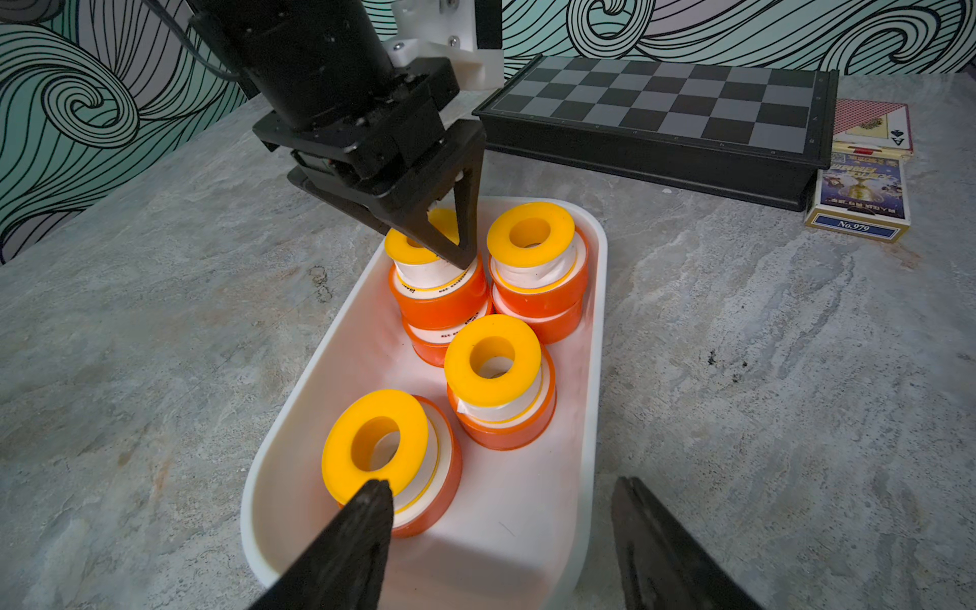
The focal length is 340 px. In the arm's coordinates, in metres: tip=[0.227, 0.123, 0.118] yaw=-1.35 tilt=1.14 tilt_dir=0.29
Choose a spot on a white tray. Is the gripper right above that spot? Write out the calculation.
White tray: at (596, 339)
Where the gripper would land: (527, 545)
Offset right in the image ≈ 0.044 m
Offset up in the image ≈ 0.078 m
Image right, in the arm's axes = (cos(yaw), sin(yaw)) = (cos(-1.35), sin(-1.35)) = (0.219, -0.976)
Image up, in the arm's axes = (-sin(yaw), cos(yaw)) = (0.976, 0.219)
Move = offset right × image right + offset up × image up = 0.044 × (0.219, -0.976) + 0.078 × (0.976, 0.219) = (0.086, -0.026) m
New position = tip + move = (0.227, 0.123) + (0.086, -0.026) = (0.313, 0.097) m
Length of the move = √(0.086² + (-0.026)²) = 0.090 m
Lined up (within 0.02 m)? 0.090 ≥ 0.02, so no
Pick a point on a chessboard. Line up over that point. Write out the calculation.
Chessboard: at (659, 110)
Where the gripper would land: (527, 545)
Offset right in the image ≈ 0.159 m
Offset up in the image ≈ 0.358 m
Image right, in the arm's axes = (cos(yaw), sin(yaw)) = (cos(-1.35), sin(-1.35)) = (0.219, -0.976)
Image up, in the arm's axes = (-sin(yaw), cos(yaw)) = (0.976, 0.219)
Move = offset right × image right + offset up × image up = 0.159 × (0.219, -0.976) + 0.358 × (0.976, 0.219) = (0.384, -0.077) m
New position = tip + move = (0.227, 0.123) + (0.384, -0.077) = (0.611, 0.046) m
Length of the move = √(0.384² + (-0.077)²) = 0.392 m
Lined up before the move (within 0.02 m)? 0.392 ≥ 0.02, so no
